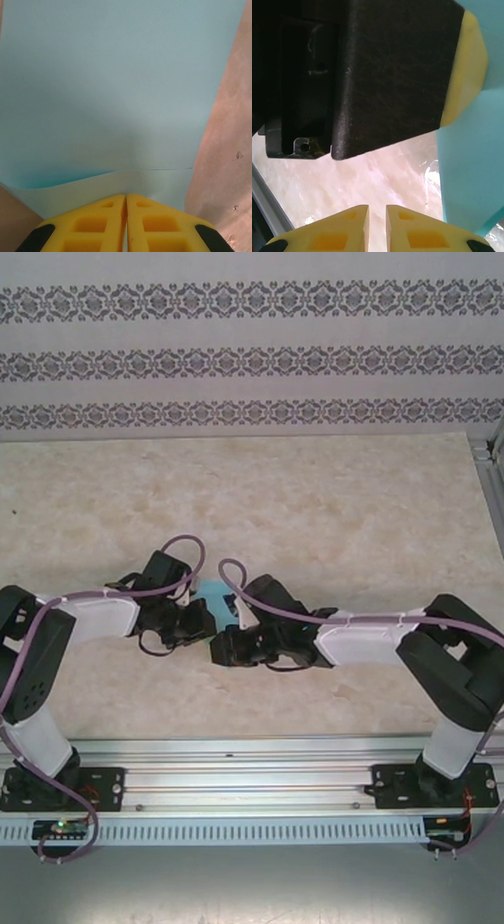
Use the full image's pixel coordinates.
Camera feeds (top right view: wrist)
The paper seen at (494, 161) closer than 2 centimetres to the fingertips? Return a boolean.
False
